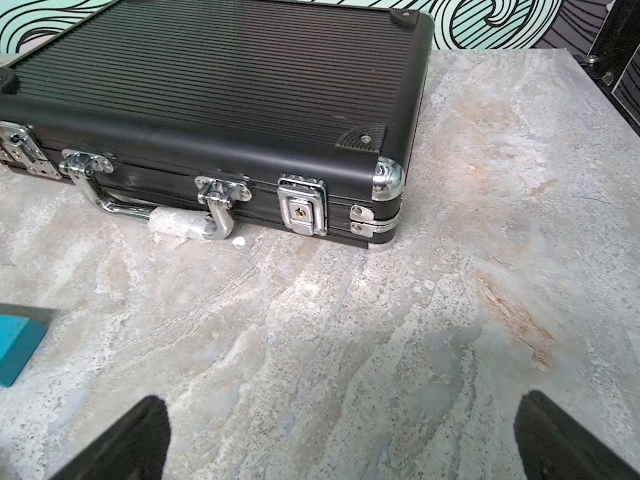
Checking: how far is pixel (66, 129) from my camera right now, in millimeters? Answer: 220
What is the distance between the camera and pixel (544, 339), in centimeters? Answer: 19.3
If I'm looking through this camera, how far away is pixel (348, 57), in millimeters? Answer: 256
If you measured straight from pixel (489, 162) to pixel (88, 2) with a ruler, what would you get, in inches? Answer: 18.3
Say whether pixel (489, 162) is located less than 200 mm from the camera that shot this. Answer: No.
